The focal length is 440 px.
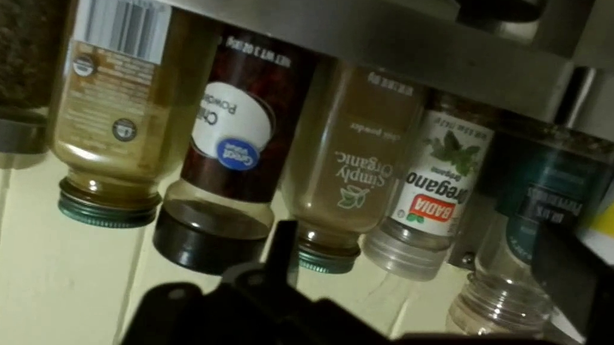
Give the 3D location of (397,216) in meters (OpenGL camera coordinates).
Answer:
(0.046, -0.022, -0.218)

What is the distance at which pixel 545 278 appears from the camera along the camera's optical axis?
145mm

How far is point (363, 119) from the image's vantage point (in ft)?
0.64

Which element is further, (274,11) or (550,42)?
(550,42)

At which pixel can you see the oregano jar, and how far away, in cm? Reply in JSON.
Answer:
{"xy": [442, 170], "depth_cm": 20.8}

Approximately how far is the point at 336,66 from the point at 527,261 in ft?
0.43

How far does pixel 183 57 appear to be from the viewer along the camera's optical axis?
18.2cm

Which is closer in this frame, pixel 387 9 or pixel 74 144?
pixel 387 9

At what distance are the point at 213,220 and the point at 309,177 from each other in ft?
0.16

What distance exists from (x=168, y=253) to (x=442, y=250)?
0.432ft

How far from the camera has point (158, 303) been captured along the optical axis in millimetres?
104

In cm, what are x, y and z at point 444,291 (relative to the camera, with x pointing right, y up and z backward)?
(8.8, -7.6, -27.3)

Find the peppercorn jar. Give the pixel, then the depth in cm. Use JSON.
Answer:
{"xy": [543, 179], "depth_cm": 20.3}

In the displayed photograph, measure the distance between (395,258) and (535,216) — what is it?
70 millimetres

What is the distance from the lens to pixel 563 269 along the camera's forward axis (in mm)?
133

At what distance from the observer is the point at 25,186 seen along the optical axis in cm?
26.6

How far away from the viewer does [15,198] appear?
0.27 meters

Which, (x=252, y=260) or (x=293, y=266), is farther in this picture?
(x=252, y=260)

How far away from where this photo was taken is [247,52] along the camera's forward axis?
17.5cm

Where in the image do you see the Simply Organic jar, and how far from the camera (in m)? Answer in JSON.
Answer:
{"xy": [345, 157], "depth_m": 0.196}
